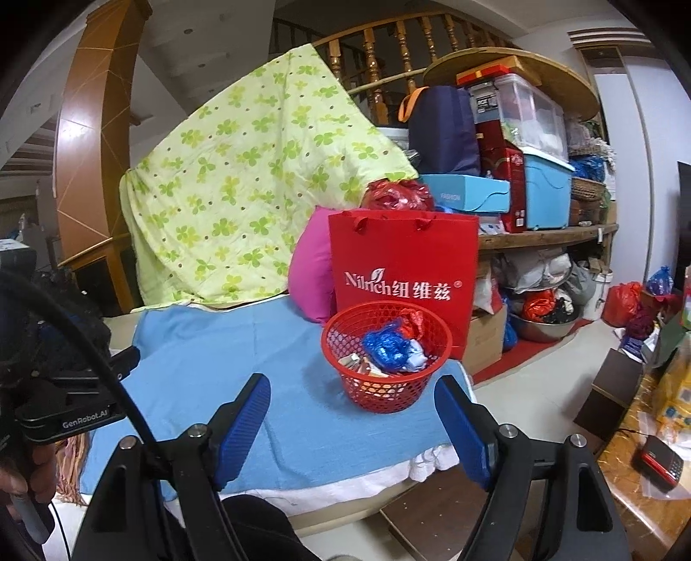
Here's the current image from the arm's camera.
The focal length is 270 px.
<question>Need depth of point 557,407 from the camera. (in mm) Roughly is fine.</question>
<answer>797</answer>
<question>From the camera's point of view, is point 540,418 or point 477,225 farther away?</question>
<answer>point 540,418</answer>
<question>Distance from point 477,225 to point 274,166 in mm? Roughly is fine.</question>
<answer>1097</answer>
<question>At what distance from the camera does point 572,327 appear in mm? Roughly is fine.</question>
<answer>1174</answer>
